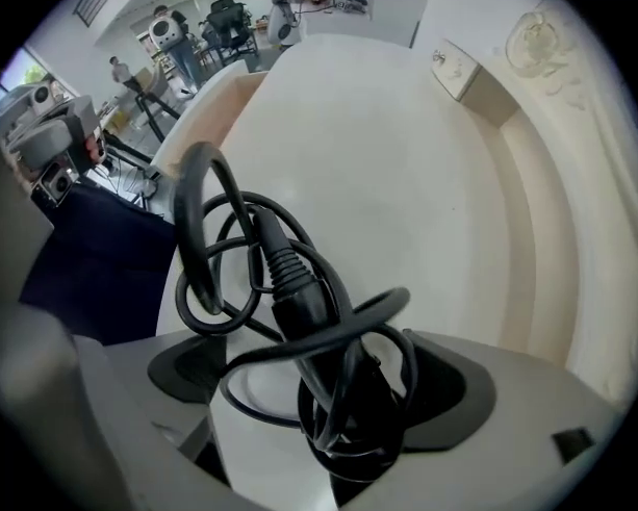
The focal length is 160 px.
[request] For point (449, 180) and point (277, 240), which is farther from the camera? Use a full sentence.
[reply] Comparing point (449, 180) with point (277, 240), the object at greater depth is point (449, 180).
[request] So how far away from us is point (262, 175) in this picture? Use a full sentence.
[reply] Point (262, 175) is at a depth of 11.3 centimeters.
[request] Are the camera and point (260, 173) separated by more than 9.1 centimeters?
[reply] yes
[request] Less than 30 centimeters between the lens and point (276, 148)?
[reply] yes
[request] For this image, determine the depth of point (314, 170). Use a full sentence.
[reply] The depth of point (314, 170) is 11.2 centimeters.
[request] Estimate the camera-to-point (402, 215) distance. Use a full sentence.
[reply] Looking through the camera, point (402, 215) is about 10.4 centimeters away.
